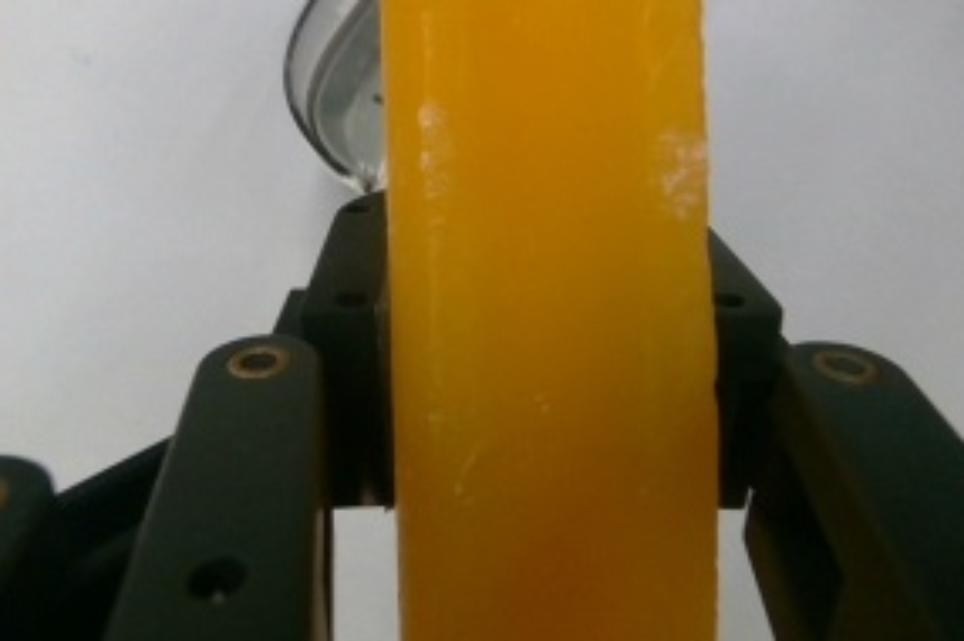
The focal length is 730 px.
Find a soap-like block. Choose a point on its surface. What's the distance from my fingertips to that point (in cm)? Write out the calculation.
Where the fingertips would meet: pixel (494, 238), depth ≈ 10.8 cm
Soap-like block: pixel (544, 62), depth ≈ 7.7 cm
Forward = object depth - fingertip depth = 7.7 - 10.8 = -3.1 cm
Right of the fingertips ≈ 0.4 cm
Down from the fingertips ≈ -1.7 cm
Distance = sqrt(forward^2 + right^2 + down^2) = sqrt((-3.1)^2 + 0.4^2 + (-1.7)^2) = 3.6 cm
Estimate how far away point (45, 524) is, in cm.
6.0
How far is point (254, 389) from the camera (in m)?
0.073
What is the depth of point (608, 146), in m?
0.077
